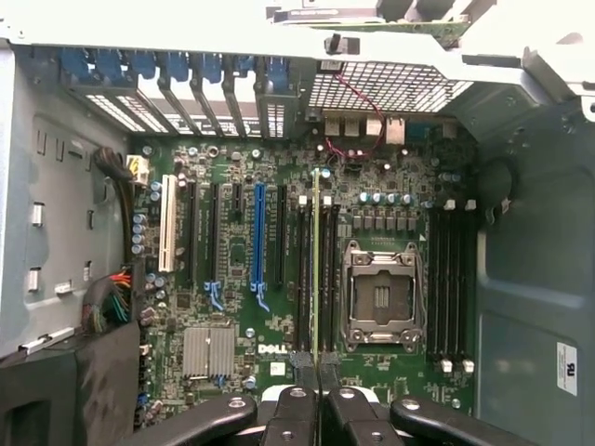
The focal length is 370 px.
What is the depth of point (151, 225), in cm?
33.6
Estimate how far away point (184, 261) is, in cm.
33.5
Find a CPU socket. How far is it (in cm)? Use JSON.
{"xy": [381, 290], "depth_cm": 34.2}
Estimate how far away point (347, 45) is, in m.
0.198
